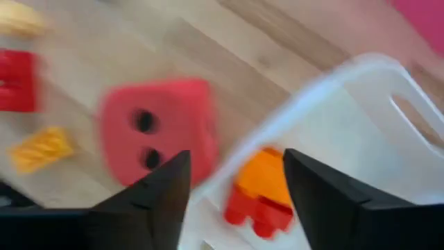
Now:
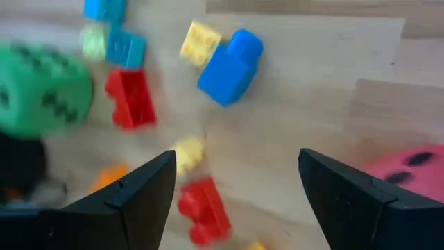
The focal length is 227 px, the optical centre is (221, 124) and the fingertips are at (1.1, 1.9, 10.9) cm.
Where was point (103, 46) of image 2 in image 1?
out of view
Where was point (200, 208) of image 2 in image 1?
[10, 69]
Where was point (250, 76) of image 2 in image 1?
out of view
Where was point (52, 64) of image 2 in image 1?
out of view
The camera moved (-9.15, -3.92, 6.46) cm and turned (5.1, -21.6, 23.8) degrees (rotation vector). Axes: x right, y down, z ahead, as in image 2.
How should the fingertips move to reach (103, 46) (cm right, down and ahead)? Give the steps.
Match in image 1: out of view, so can't triangulate
Estimated depth ≈ 23.9 cm
Right of the camera ≈ -12.7 cm
Down from the camera ≈ -8.3 cm
From the fingertips = (right, down, depth) − fingertips = (-12.7, -8.3, 23.9) − (1.1, 1.9, 10.9) = (-13.8, -10.2, 13.0) cm
If I closed now, would that point be between the fingertips? no
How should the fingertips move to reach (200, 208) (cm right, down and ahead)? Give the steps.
Match in image 1: (10, 69)
Lens distortion: small
Corrected for the turn = (10, 69) rotated by (-5.1, 21.6, -23.8) degrees = (132, 154)
Parallax in x = 132 − 200 = -68 px
Pixels from centre = 132 − 221 = -89 px
Depth = (focal length × move right − pixels from centre × move ahead) / parallax = (227 × (-9.15) − (-89) × 6.46) / (-68) = (-2077.05 − (-574.94)) / (-68) = -1502.11 / (-68) = 22.1 cm
Right of the camera = (x − centre x) × depth / focal length = (200 − 221) × 22.1 / 227 = -2.0 cm
Down from the camera = (y − centre y) × depth / focal length = (208 − 124) × 22.1 / 227 = 8.2 cm
From the fingertips = (right, down, depth) − fingertips = (-2.0, 8.2, 22.1) − (1.1, 1.9, 10.9) = (-3.1, 6.3, 11.2) cm
If I closed now, would that point be between the fingertips? no
